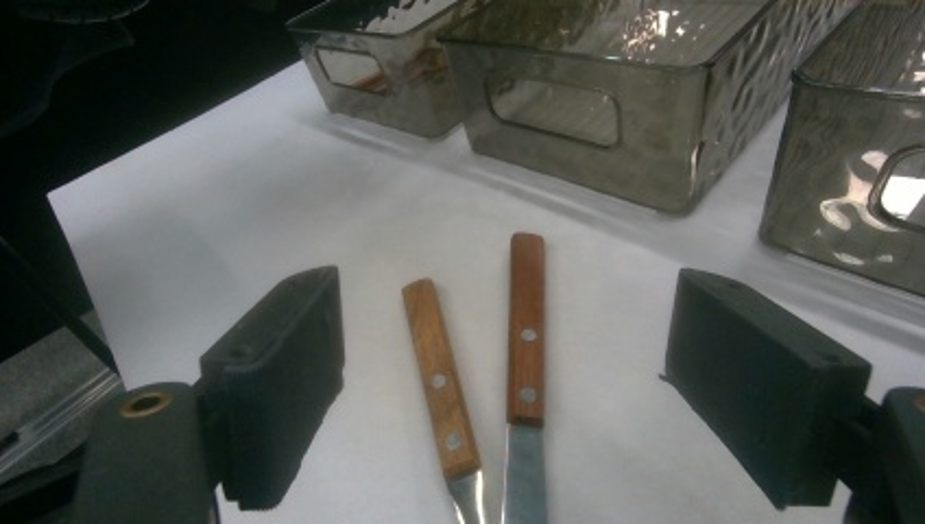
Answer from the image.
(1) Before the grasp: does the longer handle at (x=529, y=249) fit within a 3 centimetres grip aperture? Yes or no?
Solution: Yes.
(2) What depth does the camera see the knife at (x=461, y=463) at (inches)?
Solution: About 6 inches.
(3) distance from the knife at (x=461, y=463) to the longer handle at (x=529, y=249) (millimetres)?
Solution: About 104 millimetres.
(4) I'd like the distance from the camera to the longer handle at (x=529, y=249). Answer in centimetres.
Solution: About 23 centimetres.
